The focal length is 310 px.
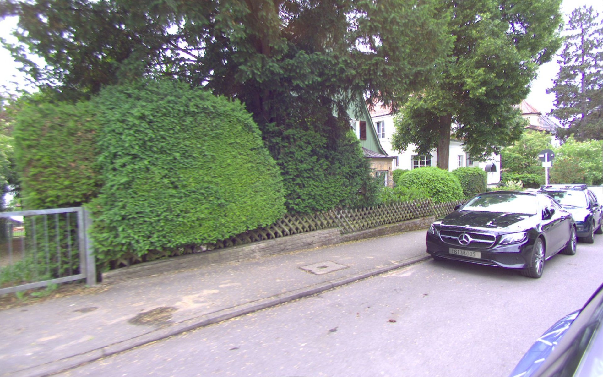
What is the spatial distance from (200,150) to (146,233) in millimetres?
1515

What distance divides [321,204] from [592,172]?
1328 inches

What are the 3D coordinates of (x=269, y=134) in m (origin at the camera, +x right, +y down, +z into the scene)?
(-0.62, -1.06, 6.89)

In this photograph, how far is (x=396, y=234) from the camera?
907 centimetres

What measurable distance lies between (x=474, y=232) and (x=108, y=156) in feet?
19.9

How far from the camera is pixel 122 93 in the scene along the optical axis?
5.01m

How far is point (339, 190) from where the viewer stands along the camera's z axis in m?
7.74

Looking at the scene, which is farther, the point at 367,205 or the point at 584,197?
the point at 584,197

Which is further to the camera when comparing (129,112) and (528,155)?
(528,155)

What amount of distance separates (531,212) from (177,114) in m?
7.69

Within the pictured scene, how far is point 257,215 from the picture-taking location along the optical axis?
596 cm

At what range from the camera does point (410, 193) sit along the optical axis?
34.4 ft

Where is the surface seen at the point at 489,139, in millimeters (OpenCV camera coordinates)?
(11782, -2698, 19122)

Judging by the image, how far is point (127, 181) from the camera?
178 inches

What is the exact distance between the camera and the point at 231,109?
542cm

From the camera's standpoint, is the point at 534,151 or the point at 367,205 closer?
the point at 367,205

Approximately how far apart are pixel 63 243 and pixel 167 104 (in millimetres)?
2490

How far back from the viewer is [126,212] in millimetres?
4448

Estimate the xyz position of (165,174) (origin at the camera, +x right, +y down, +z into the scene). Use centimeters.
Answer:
(-205, -16, 487)

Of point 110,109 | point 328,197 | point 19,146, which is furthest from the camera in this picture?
point 328,197

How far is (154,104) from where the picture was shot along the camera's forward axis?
15.4 ft

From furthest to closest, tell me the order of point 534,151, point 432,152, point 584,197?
point 534,151, point 432,152, point 584,197

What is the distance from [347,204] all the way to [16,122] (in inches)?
280
